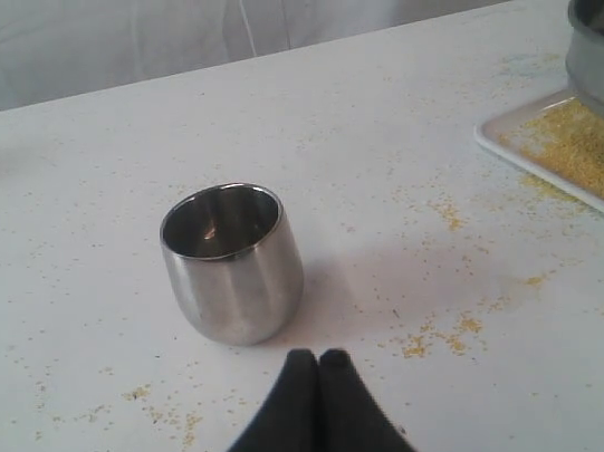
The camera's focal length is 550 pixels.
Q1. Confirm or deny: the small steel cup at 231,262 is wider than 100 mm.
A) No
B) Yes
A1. A

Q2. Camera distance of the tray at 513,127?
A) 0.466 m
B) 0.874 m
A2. A

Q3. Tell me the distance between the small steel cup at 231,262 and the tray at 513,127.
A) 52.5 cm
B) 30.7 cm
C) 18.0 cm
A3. B

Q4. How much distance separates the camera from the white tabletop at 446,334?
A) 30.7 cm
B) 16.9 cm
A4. A

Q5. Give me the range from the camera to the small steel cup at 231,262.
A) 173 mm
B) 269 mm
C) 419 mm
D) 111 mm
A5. B

